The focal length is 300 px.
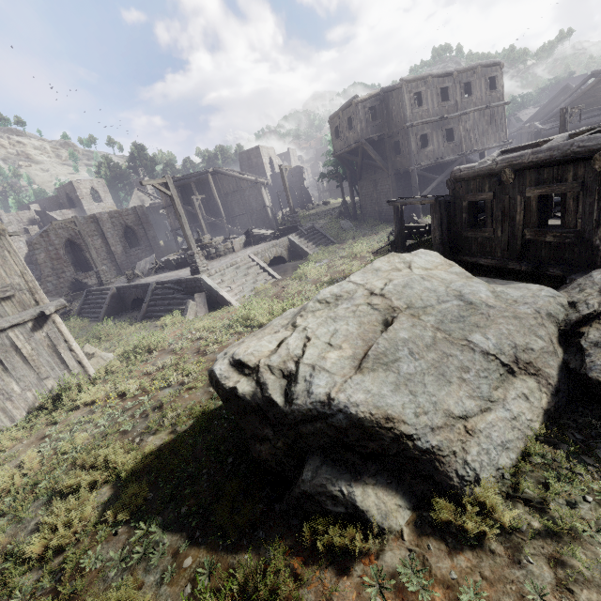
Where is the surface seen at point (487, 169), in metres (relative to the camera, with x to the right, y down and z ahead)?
(5.73, -4.01, 9.20)

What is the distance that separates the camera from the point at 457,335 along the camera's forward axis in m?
4.92

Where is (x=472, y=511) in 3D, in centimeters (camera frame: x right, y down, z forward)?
(202, 247, 353)

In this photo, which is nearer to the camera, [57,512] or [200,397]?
[57,512]

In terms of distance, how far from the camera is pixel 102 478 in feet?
18.0

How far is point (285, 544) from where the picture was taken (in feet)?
12.4

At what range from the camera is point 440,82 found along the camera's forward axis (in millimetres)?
21484

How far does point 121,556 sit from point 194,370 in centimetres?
485

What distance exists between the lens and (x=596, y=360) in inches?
170

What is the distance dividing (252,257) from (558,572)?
15879 millimetres

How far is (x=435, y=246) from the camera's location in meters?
11.4

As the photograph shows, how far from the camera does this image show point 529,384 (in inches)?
180

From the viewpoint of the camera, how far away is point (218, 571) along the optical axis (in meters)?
3.48

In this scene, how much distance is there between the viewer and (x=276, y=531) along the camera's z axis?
3959 millimetres

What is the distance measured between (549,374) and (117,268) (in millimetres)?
41225

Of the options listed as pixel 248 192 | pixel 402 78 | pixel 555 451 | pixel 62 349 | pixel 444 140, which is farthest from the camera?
pixel 248 192

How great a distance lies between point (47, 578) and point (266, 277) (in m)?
13.8

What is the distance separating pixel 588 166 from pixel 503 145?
2197 cm

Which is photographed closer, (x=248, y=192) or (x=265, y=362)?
(x=265, y=362)

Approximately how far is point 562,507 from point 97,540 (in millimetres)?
6148

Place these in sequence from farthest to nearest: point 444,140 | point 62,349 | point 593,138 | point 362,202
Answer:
point 362,202
point 444,140
point 62,349
point 593,138

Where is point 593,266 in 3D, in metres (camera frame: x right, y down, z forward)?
(7.11, -0.83, 7.28)
